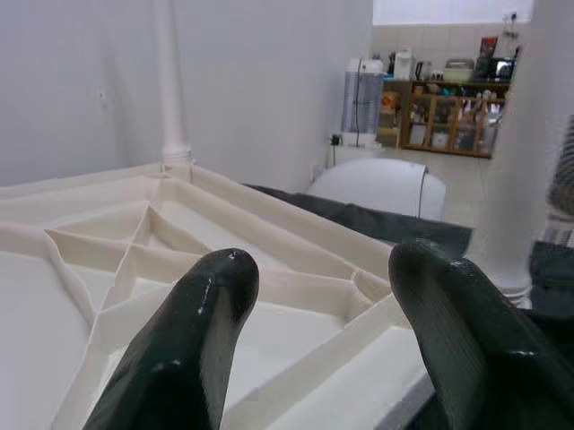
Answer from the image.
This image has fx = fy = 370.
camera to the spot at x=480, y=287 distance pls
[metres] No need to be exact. around 0.07 m
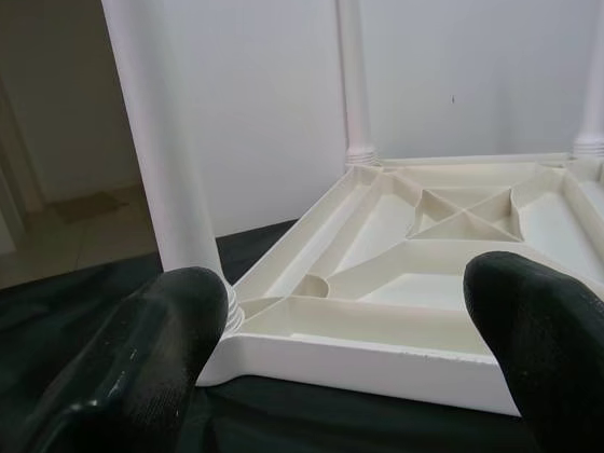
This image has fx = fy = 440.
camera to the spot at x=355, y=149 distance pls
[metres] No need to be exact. around 0.67 m
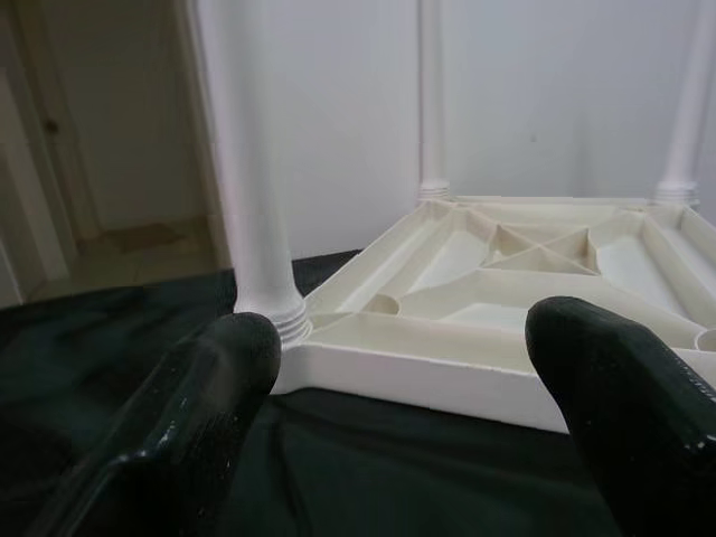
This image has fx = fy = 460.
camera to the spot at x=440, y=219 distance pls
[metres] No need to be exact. around 0.64 m
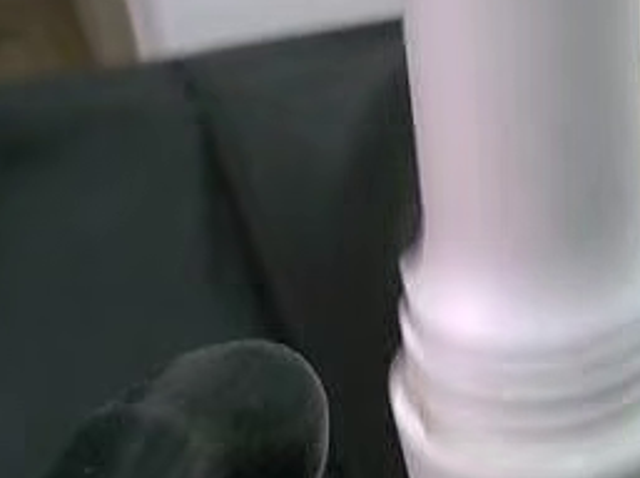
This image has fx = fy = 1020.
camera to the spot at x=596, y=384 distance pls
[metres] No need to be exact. around 0.18 m
